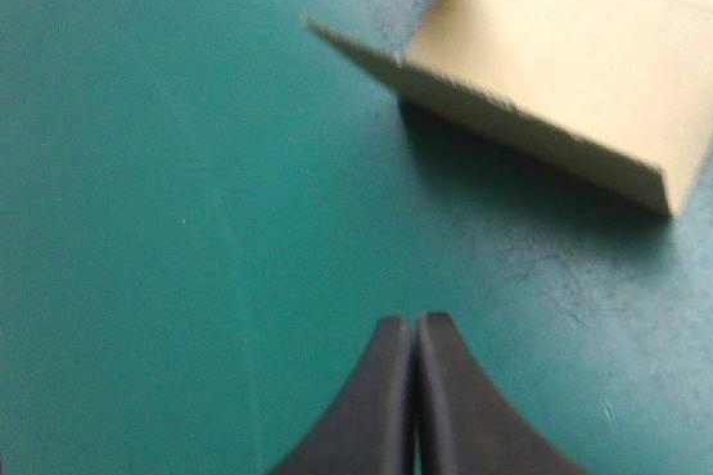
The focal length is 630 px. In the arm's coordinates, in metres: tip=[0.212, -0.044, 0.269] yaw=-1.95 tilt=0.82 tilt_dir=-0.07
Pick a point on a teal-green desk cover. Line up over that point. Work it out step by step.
Teal-green desk cover: pixel (221, 200)
Where the gripper would land: (548, 423)
Offset right in the image ≈ -0.201 m
Offset up in the image ≈ 0.150 m
Image right, in the arm's axes = (cos(yaw), sin(yaw)) = (cos(-1.95), sin(-1.95)) = (-0.370, -0.929)
Image up, in the arm's axes = (-sin(yaw), cos(yaw)) = (0.929, -0.370)
Move = offset right · image right + offset up · image up = -0.201 · (-0.370, -0.929) + 0.150 · (0.929, -0.370) = (0.214, 0.131) m
Goal = tip + move = (0.212, -0.044) + (0.214, 0.131) = (0.426, 0.087) m
Length of the move = √(0.214² + 0.131²) = 0.251 m
Lined up before the move (within 0.02 m)? 0.251 ≥ 0.02, so no
